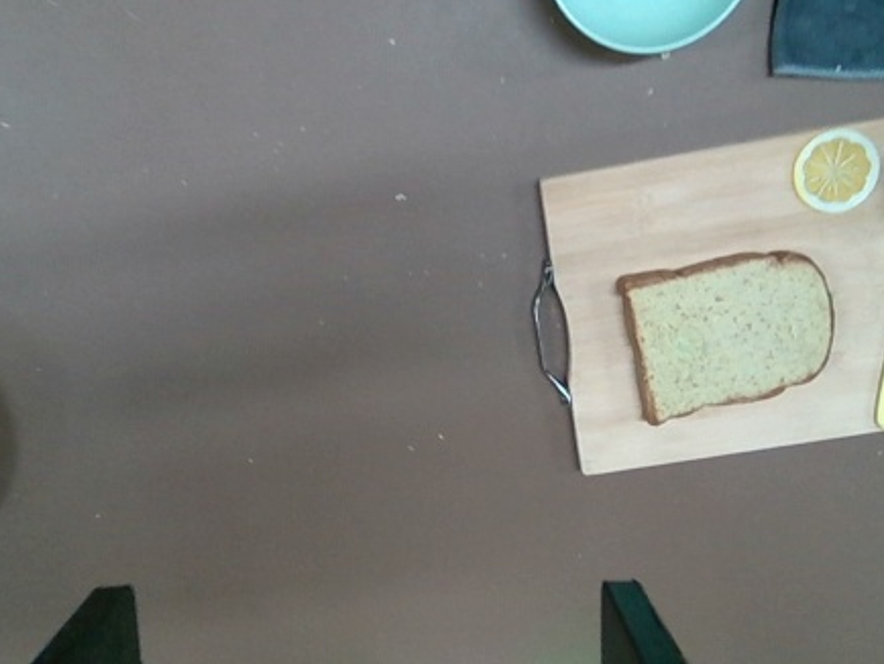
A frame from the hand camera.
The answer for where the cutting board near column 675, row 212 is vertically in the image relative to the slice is up.
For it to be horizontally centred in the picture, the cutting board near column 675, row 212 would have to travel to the left.
